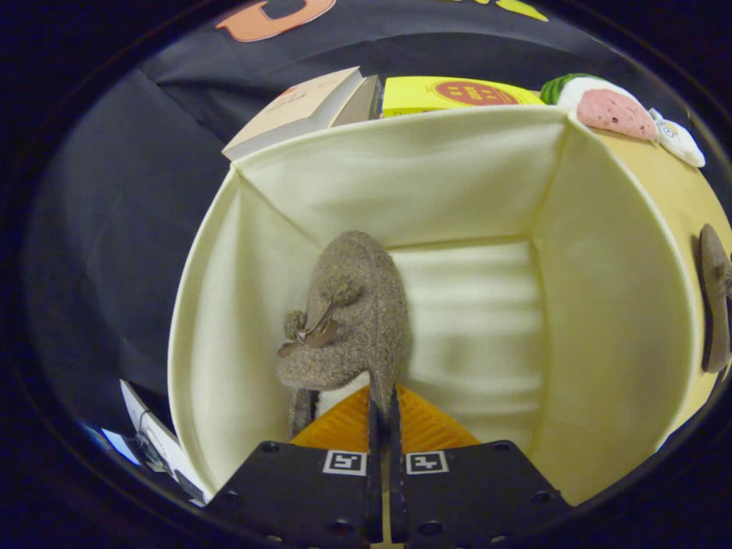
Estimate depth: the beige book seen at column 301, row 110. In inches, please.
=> 9.2 inches
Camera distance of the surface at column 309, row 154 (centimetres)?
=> 11.3 centimetres
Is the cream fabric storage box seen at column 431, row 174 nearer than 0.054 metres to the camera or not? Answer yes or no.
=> no
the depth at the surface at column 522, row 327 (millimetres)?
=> 154 millimetres
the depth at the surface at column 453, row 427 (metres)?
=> 0.082 metres
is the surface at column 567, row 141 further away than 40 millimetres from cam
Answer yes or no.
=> yes
